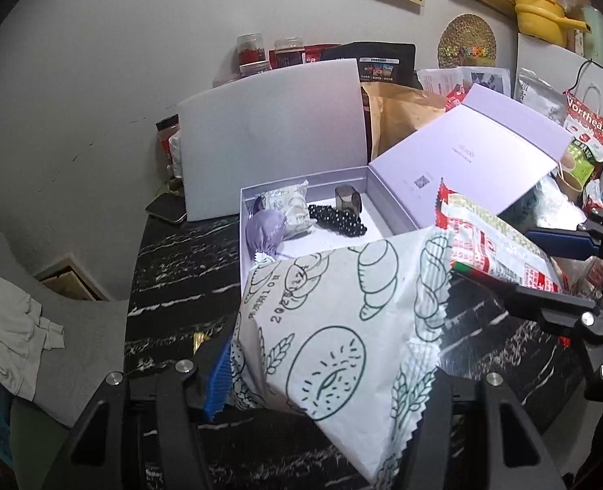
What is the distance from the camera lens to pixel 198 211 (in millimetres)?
443

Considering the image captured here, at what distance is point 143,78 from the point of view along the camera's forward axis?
401mm

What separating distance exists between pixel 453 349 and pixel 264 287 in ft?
0.831

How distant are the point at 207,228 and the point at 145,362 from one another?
0.256 meters

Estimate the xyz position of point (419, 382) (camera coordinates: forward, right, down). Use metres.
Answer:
(0.054, 0.031, 0.036)

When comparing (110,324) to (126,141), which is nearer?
(126,141)

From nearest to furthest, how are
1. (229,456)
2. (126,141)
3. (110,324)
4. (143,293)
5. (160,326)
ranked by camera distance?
(229,456), (160,326), (143,293), (126,141), (110,324)

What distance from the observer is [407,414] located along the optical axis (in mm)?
50

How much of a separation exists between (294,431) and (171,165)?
56.8 centimetres

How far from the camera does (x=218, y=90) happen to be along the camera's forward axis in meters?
0.375

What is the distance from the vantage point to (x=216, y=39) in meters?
0.401

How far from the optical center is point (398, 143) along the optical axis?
0.387 m

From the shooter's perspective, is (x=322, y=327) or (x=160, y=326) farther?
(x=160, y=326)

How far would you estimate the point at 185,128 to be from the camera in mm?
406

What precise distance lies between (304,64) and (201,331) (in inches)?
16.83

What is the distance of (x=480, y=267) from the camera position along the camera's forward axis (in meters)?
0.089

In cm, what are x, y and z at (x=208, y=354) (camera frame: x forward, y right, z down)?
(8.1, -3.4, 4.0)
